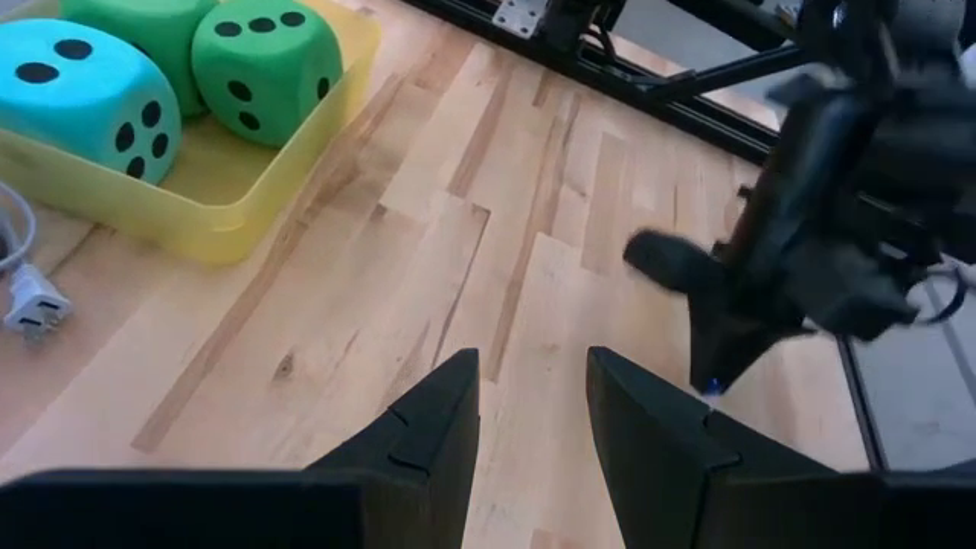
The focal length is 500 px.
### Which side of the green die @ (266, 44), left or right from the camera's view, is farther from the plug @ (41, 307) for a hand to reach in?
Right

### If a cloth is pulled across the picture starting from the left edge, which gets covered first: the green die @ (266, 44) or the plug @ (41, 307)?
The plug

